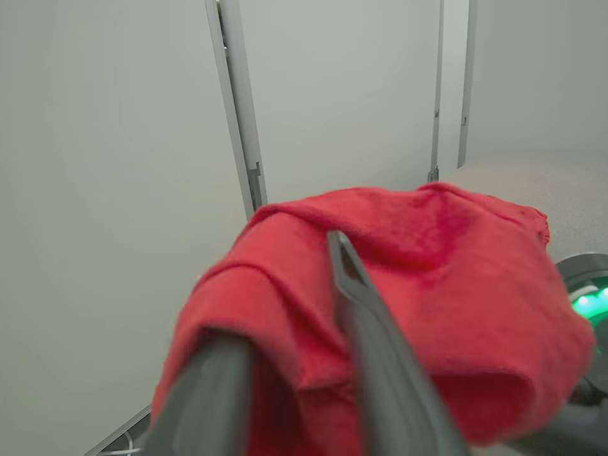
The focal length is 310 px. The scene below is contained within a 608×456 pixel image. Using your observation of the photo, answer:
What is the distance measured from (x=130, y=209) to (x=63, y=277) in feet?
0.49

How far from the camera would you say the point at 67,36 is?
43.9cm

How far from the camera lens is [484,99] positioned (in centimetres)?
130.6

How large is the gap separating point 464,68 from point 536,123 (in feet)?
1.26

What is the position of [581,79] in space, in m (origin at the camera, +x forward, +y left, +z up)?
(1.022, -0.989, 0.529)

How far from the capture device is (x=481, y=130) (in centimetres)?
136.9

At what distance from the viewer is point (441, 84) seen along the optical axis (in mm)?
1397

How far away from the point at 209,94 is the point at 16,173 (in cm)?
35.0

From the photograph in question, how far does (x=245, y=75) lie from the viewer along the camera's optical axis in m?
0.67

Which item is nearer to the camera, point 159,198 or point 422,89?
point 159,198

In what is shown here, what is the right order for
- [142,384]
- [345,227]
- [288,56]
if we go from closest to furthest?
[345,227], [142,384], [288,56]

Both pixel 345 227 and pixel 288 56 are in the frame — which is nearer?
pixel 345 227

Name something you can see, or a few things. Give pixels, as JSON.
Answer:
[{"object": "red fabric", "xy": [444, 285]}]

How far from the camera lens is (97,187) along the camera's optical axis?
20.36 inches

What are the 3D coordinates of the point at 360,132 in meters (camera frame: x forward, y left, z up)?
(1.028, -0.190, 0.323)

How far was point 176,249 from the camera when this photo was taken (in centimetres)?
64.7

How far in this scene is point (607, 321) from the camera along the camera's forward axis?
0.383 feet

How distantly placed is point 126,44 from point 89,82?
3.47 inches
